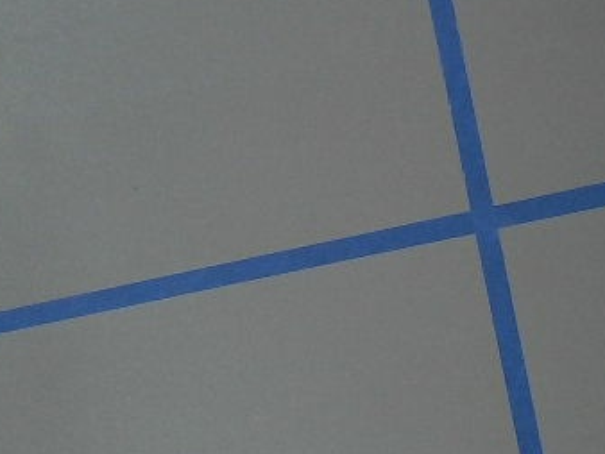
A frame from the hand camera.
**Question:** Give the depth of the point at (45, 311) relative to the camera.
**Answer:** It's about 40.0 cm away.

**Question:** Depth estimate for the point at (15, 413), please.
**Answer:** The depth is 40.4 cm.

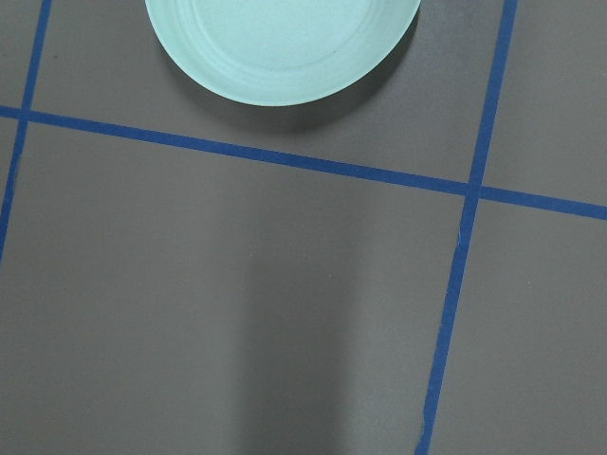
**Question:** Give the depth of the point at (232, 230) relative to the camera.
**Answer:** It's about 37.7 cm away.

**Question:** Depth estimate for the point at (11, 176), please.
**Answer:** The depth is 40.9 cm.

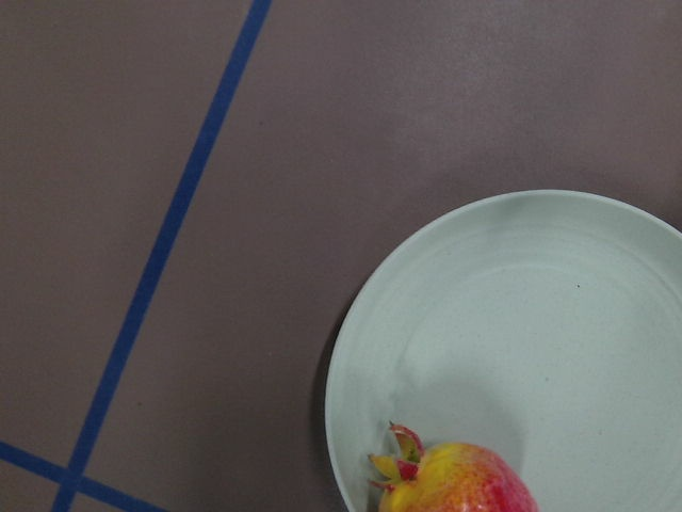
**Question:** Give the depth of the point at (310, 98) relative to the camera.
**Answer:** It's about 27.9 cm away.

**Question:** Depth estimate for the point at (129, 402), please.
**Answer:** The depth is 28.5 cm.

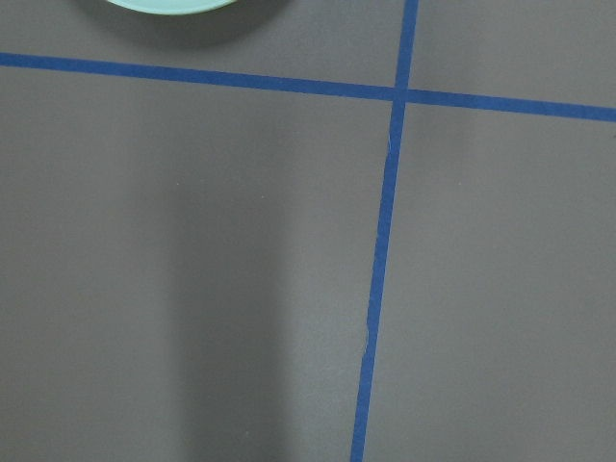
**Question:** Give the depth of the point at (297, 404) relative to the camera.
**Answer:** It's about 36.7 cm away.

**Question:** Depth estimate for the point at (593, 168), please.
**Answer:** The depth is 34.0 cm.

